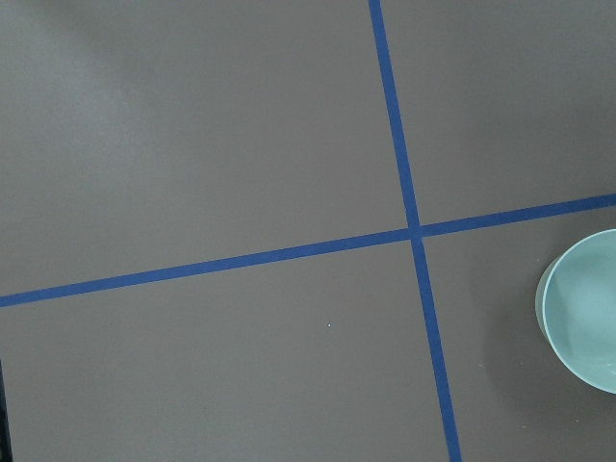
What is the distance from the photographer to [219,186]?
1.337ft

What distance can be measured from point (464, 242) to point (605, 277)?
0.117m

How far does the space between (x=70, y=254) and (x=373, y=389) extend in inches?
12.00

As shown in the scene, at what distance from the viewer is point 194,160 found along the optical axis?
0.411m

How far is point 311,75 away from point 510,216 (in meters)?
0.213

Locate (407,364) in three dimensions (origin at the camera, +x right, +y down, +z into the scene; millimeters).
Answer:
(86, 113, 385)

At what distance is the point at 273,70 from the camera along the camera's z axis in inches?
15.98

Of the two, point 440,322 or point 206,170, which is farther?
point 206,170

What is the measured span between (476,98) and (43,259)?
1.385ft

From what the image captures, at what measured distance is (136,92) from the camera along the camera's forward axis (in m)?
0.419

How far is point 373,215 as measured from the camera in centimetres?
39.2

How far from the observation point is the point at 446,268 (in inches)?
15.12

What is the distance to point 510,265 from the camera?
1.242 feet

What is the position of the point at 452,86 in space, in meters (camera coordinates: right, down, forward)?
(0.126, -0.128, 0.389)

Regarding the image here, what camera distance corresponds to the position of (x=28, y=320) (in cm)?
42.2

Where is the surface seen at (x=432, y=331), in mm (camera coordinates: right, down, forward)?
(107, 85, 383)

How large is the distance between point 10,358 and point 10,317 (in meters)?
0.039

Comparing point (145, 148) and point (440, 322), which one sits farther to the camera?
point (145, 148)

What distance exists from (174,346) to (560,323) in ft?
1.097

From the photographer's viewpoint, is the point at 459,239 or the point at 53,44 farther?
the point at 53,44

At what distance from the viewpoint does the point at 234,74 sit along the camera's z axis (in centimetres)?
41.0
